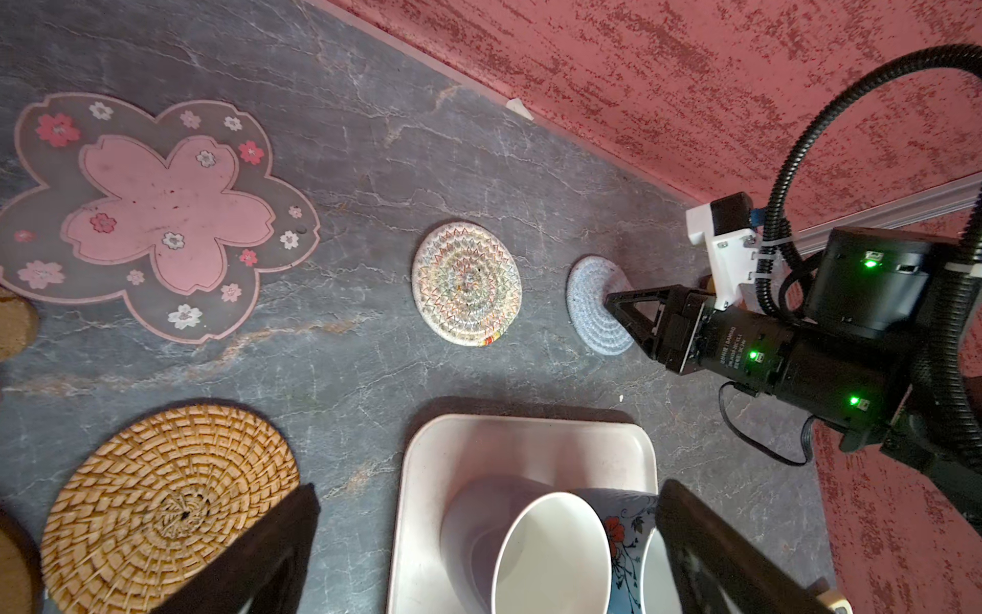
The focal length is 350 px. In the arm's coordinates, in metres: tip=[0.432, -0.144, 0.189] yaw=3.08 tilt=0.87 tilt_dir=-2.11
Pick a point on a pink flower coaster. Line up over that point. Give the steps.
Pink flower coaster: pixel (159, 213)
Spot straight below the gripper: (362, 448)
Error right in the image ≈ -0.132 m
Error up in the image ≈ 0.133 m
Image right, in the arm's axes = (cos(yaw), sin(yaw)) = (cos(3.08), sin(3.08)) = (-0.998, 0.062)
Image up, in the arm's axes = (-sin(yaw), cos(yaw)) = (-0.062, -0.998)
Move = error right × image right + error up × image up = -0.132 × (-0.998, 0.062) + 0.133 × (-0.062, -0.998) = (0.123, -0.141) m
New position = tip + move = (0.432, -0.144) + (0.123, -0.141) = (0.555, -0.285) m
Distance to move = √(0.123² + (-0.141)²) = 0.187 m
Lined up to begin with (within 0.02 m)? 0.187 ≥ 0.02, so no
